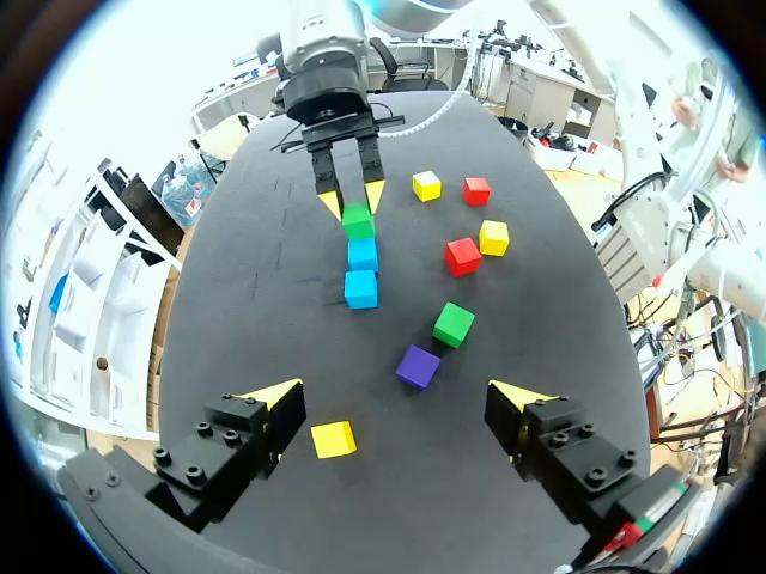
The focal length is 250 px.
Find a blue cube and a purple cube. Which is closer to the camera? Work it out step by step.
Blue cube: pixel (360, 281), depth ≈ 25.7 cm
Purple cube: pixel (419, 365), depth ≈ 21.4 cm
Depths: 21.4 < 25.7
Answer: purple cube
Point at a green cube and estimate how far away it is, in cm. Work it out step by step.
Position in the image: (453, 323)
Edge pixels: (438, 317), (467, 332)
Apparent size = sqrt((467 - 438)^2 + (332 - 317)^2) = 33 px
True size ≈ 3.1 cm
Depth = focal length * true size / apparent size = 250 * 3.1 / 33 = 23.5 cm
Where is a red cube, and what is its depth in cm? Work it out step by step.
Position in the image: (463, 257)
Edge pixels: (458, 240), (468, 272)
Apparent size = sqrt((468 - 458)^2 + (272 - 240)^2) = 34 px
True size ≈ 3.8 cm
Depth = focal length * true size / apparent size = 250 * 3.8 / 34 = 27.9 cm
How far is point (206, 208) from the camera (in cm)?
39.8
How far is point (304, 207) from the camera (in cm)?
35.9
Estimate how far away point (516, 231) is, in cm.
31.5
